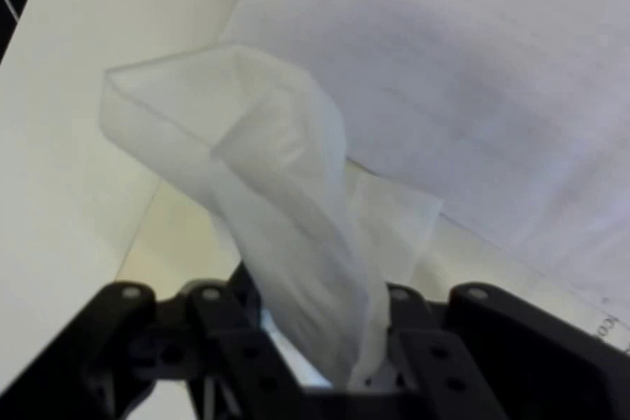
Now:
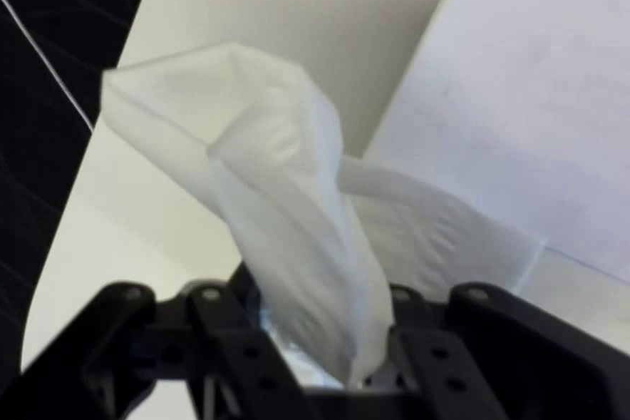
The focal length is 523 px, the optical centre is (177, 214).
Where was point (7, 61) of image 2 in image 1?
out of view
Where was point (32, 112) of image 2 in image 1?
out of view
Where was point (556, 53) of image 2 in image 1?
out of view
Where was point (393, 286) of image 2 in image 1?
on the gripper
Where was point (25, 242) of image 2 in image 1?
out of view
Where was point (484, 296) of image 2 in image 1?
on the gripper
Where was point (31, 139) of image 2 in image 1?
out of view
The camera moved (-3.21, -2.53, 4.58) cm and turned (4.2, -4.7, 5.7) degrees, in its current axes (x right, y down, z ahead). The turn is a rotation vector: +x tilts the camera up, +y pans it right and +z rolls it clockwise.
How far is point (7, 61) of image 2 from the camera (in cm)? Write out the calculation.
Match in image 1: out of view, so can't triangulate
Depth by eye ≈ 112.7 cm
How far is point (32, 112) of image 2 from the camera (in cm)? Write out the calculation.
Match in image 1: out of view, so can't triangulate
Depth by eye ≈ 111.9 cm
